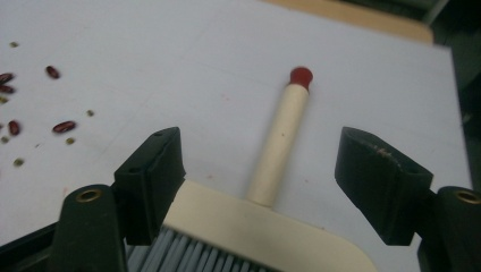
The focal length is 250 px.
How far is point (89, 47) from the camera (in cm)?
25.6
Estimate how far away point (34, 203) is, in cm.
16.5
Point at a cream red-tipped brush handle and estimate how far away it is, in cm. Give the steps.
Pixel: (279, 141)
Edges: (269, 132), (294, 140)
Apparent size = √((294 - 269)² + (140 - 132)²) = 26 px
Physical size ≈ 2.2 cm
Distance = focal length · physical size / apparent size = 250 · 2.2 / 26 = 21.2 cm
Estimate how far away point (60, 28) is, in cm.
27.0
